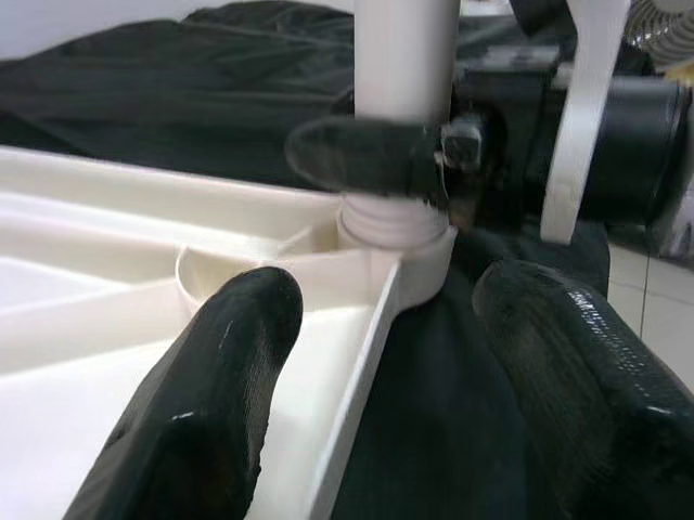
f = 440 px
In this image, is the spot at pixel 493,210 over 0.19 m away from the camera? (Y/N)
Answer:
N
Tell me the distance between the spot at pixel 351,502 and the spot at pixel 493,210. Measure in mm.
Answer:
approximately 111 mm
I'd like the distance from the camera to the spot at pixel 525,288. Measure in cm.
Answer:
approximately 8.1 cm
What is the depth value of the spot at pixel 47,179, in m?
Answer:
approximately 0.255 m
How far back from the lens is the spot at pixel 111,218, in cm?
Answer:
approximately 24.1 cm
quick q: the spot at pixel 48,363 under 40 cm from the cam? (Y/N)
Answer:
Y
